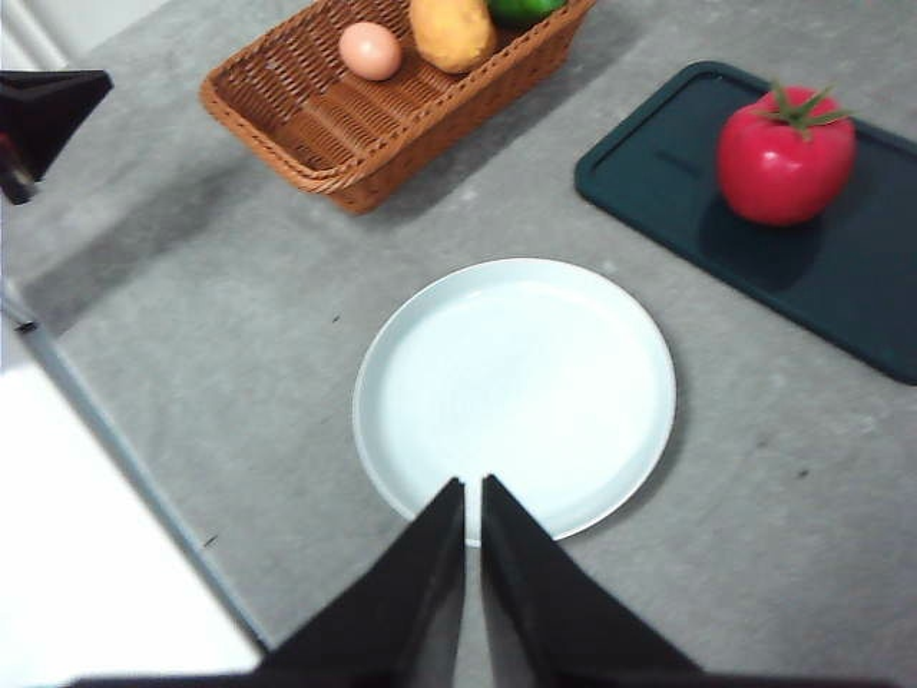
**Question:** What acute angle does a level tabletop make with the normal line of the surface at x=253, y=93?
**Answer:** About 12 deg

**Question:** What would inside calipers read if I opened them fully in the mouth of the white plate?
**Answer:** About 0.17 m

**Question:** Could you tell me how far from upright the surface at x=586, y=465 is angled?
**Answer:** About 89 deg

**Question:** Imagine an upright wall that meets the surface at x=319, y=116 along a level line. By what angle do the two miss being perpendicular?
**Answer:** About 1 deg

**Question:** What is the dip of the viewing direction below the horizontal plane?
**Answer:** About 57 deg

